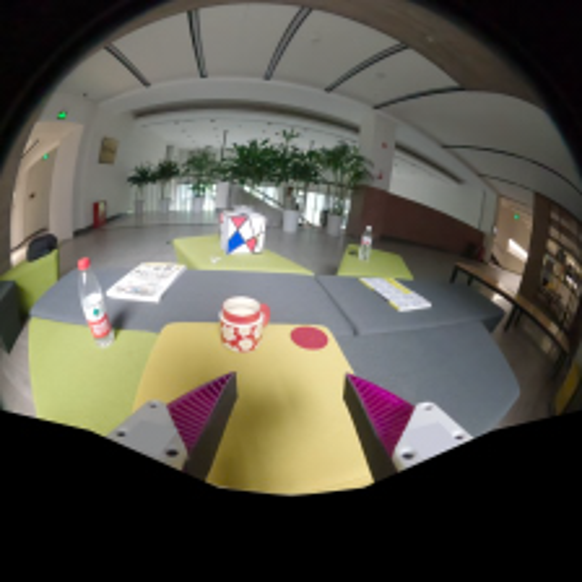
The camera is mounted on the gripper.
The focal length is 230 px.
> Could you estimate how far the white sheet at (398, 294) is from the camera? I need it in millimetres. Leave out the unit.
952
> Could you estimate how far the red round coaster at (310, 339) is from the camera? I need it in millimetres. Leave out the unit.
532
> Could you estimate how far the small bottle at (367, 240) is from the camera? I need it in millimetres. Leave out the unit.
1424
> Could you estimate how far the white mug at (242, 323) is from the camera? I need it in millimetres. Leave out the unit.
429
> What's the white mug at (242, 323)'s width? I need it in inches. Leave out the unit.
3.7
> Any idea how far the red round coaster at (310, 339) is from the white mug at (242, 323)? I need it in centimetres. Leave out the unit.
18.0
